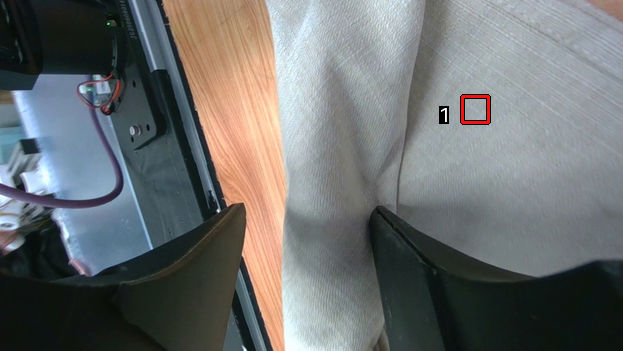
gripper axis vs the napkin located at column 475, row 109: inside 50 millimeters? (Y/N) N
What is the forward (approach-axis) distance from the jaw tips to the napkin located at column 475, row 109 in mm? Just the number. 15
